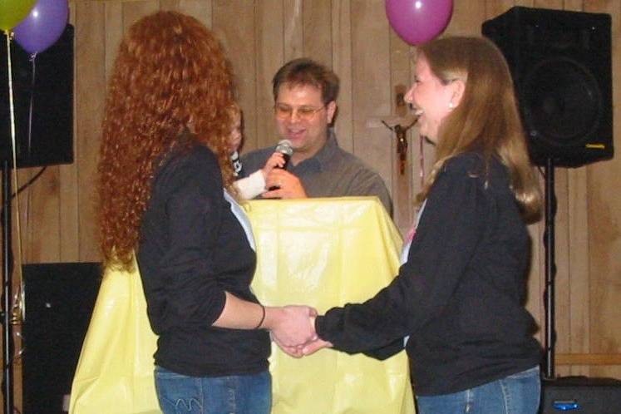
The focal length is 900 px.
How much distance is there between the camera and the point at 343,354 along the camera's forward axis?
2.02 m

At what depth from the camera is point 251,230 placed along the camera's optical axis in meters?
1.79

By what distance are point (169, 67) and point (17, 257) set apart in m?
2.85

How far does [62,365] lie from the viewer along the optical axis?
3.61 metres

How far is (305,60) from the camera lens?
3.30 m

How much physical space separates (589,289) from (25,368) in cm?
250

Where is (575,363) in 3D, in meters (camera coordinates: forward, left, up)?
(4.12, -1.21, -0.72)

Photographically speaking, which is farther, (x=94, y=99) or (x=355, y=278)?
(x=94, y=99)

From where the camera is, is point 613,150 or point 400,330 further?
point 613,150

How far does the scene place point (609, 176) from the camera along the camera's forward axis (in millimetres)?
4156

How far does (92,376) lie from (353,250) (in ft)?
2.10

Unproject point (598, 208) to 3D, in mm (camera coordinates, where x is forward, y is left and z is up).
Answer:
(4148, -1324, -6)

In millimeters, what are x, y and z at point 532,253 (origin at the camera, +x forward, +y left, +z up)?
(4102, -1010, -210)

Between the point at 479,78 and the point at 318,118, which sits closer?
the point at 479,78

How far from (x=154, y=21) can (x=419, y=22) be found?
220 cm

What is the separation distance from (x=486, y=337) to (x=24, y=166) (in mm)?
2724

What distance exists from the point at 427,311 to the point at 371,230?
46 centimetres

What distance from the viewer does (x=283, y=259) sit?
80.0 inches

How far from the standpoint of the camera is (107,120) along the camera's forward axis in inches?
67.7

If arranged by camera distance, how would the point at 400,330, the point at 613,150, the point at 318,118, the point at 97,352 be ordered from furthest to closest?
the point at 613,150 > the point at 318,118 > the point at 97,352 > the point at 400,330

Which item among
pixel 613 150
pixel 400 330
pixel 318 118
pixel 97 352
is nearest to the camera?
pixel 400 330

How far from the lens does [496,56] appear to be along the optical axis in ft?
5.70

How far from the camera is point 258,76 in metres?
4.18
